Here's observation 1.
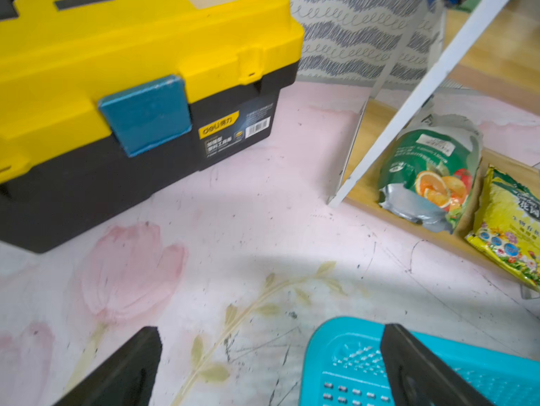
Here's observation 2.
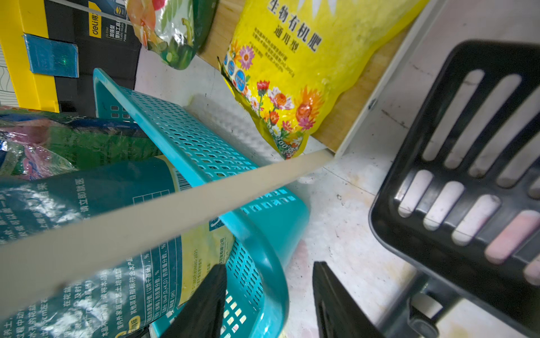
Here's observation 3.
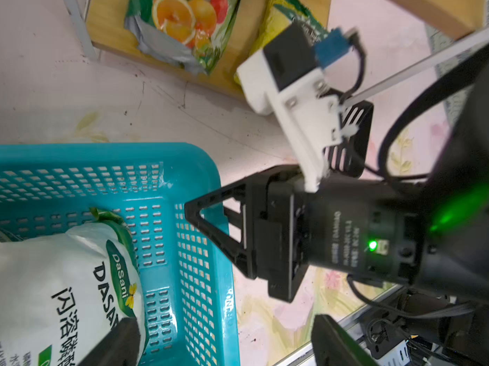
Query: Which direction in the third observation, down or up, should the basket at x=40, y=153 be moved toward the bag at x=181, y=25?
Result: Up
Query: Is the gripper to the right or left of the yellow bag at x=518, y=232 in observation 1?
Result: Left
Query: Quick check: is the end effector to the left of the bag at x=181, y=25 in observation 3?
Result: No
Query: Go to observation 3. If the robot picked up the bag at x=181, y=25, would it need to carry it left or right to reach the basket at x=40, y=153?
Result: Left
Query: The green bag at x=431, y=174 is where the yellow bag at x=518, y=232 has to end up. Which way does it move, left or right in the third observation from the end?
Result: Left
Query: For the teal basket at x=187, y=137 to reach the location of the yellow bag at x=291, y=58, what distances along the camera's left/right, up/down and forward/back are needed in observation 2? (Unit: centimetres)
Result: 9.8cm to the right, 3.5cm up and 8.0cm back
